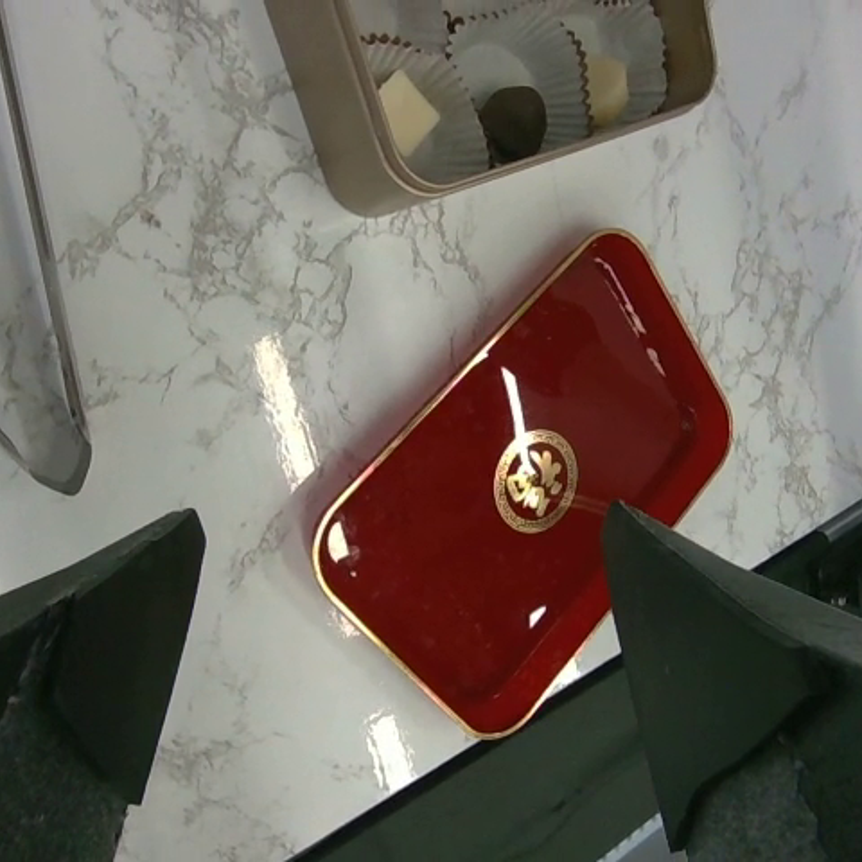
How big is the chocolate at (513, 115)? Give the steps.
Physical size ≈ 3.1 cm
Edge pixels: (504, 88), (527, 156)
Size in pixels = √((527 - 504)² + (156 - 88)²) = 72 px
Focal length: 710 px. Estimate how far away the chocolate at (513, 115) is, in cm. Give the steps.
Distance from the camera = focal length × physical size / size in pixels = 710 × 3.1 / 72 = 30.6 cm
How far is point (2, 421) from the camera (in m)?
0.256
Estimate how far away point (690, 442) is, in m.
0.426
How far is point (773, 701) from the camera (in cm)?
8.1
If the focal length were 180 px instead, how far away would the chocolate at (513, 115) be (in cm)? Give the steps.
Distance from the camera = focal length × physical size / size in pixels = 180 × 3.1 / 72 = 7.8 cm
